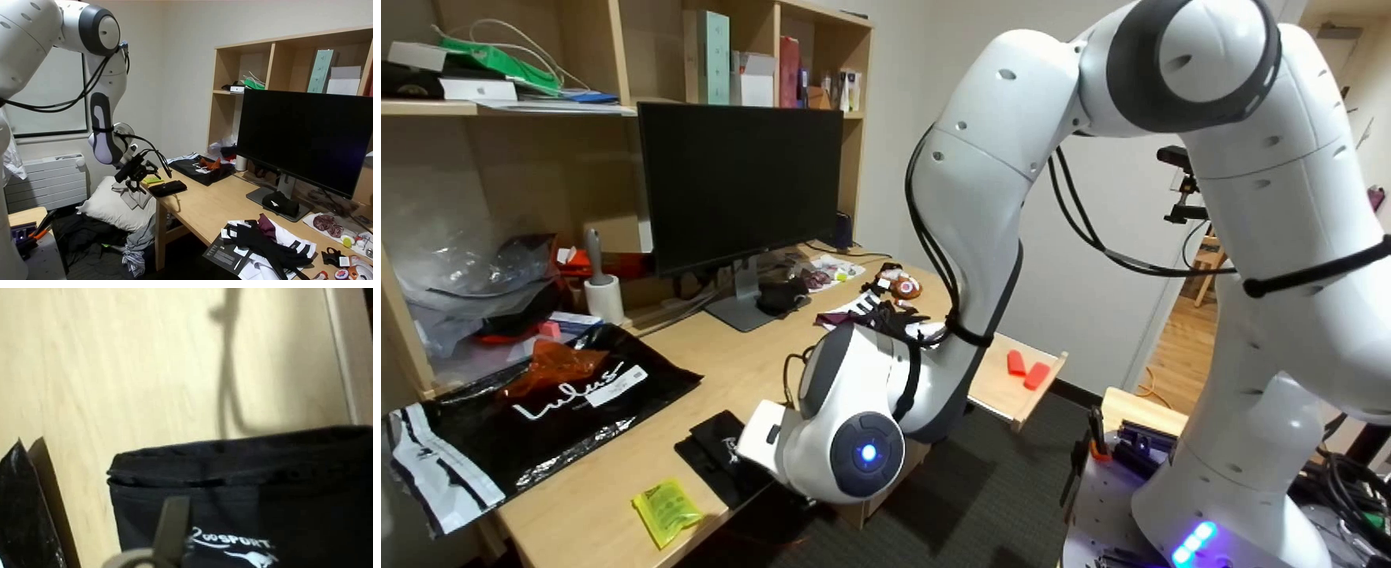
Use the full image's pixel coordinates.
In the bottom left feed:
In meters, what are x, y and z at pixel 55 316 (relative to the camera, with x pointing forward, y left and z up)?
(0.376, 0.086, 0.073)

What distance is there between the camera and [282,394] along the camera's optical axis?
23.4 centimetres

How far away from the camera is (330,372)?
0.214 m

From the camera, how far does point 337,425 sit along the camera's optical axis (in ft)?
0.701

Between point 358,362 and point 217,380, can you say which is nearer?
point 358,362

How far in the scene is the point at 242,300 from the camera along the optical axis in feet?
0.805

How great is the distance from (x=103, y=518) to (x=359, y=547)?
0.214 m

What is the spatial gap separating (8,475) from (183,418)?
0.188m

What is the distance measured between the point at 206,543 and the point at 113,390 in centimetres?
13.6

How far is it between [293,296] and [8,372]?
28.8cm

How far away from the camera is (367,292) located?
1.017 meters

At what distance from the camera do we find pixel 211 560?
0.235 m

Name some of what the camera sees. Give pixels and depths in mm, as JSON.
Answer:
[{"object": "desk", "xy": [98, 326], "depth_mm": 339}, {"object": "black cloth", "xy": [310, 523], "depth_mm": 195}]

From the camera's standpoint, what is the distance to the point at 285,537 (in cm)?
20.4

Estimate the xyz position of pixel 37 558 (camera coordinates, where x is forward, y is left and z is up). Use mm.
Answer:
(398, 107, -95)

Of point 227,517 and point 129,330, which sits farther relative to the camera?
point 129,330

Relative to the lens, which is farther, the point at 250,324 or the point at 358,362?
the point at 250,324

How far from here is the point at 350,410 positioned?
209 millimetres
